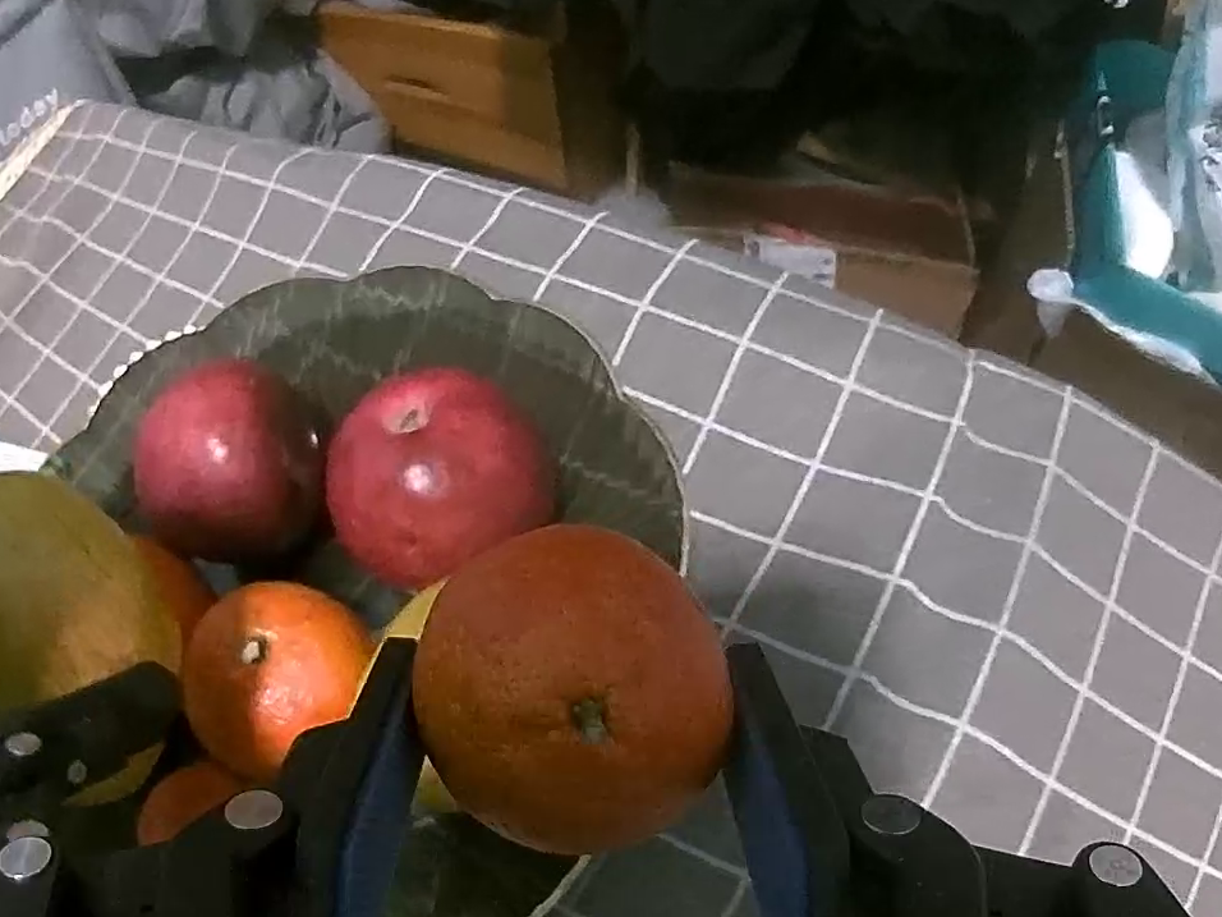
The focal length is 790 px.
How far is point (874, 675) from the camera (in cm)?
20.9
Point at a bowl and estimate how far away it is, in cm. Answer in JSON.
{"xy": [463, 889], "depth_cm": 18.0}
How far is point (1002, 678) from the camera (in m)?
0.205
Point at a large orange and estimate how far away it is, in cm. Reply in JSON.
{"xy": [570, 681], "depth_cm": 8.7}
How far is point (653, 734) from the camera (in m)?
0.088
